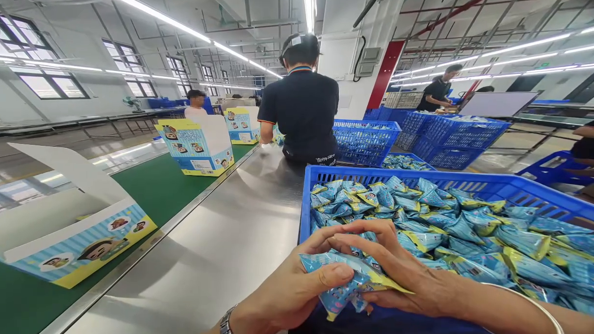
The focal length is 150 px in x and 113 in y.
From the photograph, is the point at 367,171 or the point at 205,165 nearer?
the point at 367,171

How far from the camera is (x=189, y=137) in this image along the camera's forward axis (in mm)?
612

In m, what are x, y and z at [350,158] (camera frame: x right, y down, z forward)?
(0.445, -0.093, 1.360)

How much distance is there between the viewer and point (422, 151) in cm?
246.1

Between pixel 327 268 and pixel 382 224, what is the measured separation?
0.325ft

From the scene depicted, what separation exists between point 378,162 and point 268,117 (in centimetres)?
100.5

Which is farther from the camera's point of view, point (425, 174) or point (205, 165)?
point (205, 165)

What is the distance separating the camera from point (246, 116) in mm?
1076

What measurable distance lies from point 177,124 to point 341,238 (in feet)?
2.468

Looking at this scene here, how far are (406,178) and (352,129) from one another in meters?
0.761

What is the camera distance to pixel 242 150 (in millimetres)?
1241

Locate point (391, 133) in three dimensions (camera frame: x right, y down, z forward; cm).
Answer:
(65.2, -31.8, 116.7)

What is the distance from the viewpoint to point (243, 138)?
1.184m

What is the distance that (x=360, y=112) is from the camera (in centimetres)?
228.2

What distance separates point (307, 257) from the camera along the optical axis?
178mm

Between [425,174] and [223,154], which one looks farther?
[223,154]

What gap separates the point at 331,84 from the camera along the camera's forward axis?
76.7 centimetres

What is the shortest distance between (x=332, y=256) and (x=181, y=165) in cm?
83.0

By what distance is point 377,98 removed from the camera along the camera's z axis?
2236 millimetres

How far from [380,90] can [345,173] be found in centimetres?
216.7

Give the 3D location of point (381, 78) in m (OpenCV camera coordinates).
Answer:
(0.991, -1.410, 1.965)
